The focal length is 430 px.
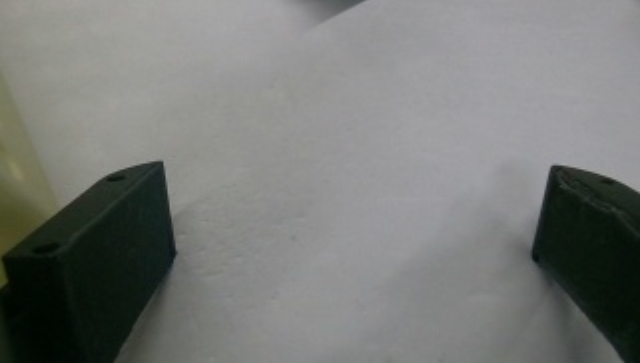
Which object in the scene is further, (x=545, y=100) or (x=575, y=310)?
(x=545, y=100)

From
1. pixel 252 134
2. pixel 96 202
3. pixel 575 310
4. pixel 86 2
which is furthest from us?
pixel 86 2

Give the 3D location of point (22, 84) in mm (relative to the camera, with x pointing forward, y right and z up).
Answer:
(122, -82, 27)

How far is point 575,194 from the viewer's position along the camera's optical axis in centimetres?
7.4

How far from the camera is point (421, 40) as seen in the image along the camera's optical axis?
13.0 cm

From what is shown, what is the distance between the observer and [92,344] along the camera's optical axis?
6.2 cm

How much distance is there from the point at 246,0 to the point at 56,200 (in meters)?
0.080

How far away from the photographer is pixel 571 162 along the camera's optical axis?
11.2cm

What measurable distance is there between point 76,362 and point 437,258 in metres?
0.074

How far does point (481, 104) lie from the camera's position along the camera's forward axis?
12.0 cm

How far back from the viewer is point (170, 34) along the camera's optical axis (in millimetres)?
130

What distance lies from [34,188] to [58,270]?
0.140 ft

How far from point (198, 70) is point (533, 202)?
9.6 centimetres

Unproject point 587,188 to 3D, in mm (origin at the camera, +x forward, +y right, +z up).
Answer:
(74, 46, -1)

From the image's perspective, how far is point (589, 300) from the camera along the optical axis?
7.2cm

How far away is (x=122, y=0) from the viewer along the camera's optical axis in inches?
5.38

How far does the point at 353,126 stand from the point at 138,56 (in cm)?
6.6

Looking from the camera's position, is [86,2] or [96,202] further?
[86,2]

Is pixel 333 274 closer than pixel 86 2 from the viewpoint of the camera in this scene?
Yes

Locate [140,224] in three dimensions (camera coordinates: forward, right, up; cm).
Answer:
(7.8, -3.2, -0.8)

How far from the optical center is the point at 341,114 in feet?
0.386

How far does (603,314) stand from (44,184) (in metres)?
0.115

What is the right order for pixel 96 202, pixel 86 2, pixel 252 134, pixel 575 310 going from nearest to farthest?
pixel 96 202, pixel 575 310, pixel 252 134, pixel 86 2
